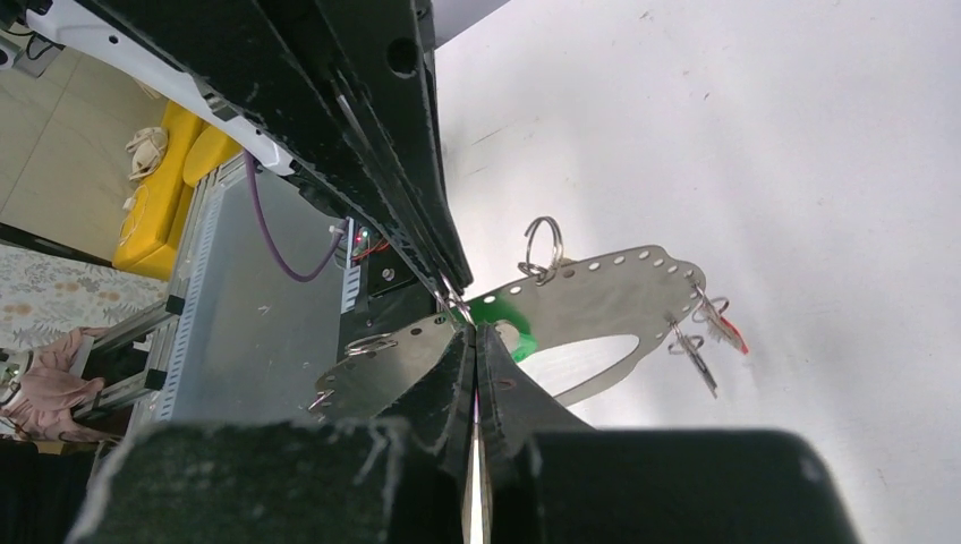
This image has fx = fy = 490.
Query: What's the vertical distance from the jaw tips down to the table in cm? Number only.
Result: 23.0
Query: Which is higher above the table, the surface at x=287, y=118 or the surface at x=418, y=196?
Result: surface at x=287, y=118
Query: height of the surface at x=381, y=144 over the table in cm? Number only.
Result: 28.2
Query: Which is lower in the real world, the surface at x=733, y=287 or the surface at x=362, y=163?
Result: surface at x=733, y=287
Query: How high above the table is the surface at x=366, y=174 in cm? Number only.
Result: 27.9
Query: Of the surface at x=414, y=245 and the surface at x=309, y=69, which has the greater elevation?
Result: surface at x=309, y=69
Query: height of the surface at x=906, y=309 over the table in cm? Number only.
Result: 0.0
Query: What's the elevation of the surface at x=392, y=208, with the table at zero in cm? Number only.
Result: 26.6
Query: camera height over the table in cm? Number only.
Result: 34.8
